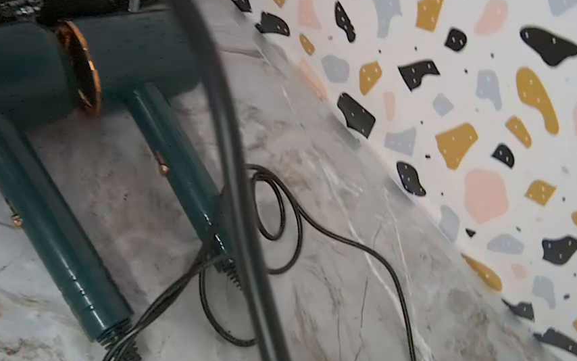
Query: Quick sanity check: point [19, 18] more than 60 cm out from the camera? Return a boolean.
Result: False
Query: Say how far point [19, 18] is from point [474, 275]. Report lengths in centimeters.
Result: 51.9 cm.
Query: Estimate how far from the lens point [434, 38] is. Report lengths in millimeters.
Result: 470 mm.
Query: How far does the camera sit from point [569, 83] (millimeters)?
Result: 406 mm.
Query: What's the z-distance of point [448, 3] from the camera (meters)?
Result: 0.448 m.
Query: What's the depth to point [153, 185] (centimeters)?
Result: 40.8 cm.
